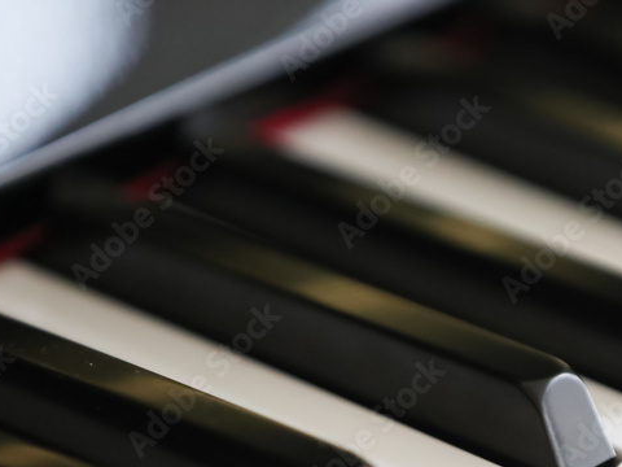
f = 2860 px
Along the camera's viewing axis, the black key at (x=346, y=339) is 38.0 cm out.
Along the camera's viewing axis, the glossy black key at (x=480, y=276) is 39.4 cm out.
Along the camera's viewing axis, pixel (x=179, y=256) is 39.5 cm out.
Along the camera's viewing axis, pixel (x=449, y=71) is 44.7 cm out.
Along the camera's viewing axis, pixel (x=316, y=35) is 41.7 cm out.
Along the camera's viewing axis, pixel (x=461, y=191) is 42.9 cm out.
